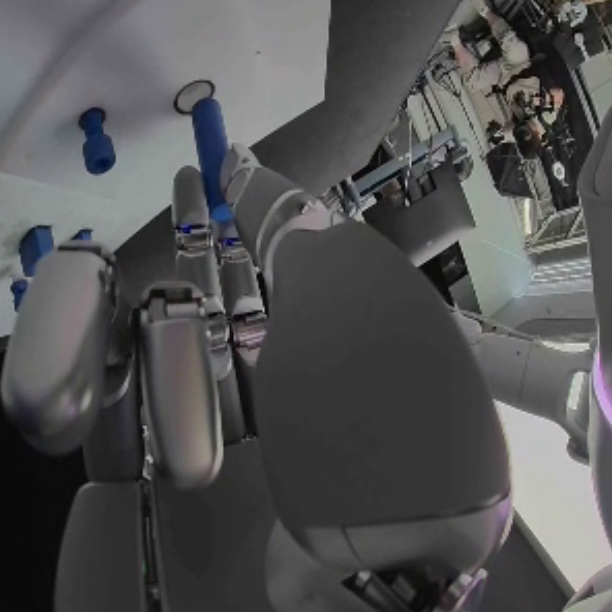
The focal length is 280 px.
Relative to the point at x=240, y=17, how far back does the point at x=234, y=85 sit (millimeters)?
40
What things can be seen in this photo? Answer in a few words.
Robot hand, blue pegs, white surface, people in background
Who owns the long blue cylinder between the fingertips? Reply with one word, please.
Unknown
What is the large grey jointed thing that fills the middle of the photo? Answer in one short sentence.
It is a robot hand.
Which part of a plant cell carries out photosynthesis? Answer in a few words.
The chloroplast
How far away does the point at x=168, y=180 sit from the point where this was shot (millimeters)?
183
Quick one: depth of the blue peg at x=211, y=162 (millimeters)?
123
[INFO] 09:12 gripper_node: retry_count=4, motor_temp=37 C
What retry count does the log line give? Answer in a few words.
4 retries
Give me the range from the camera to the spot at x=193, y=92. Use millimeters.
113
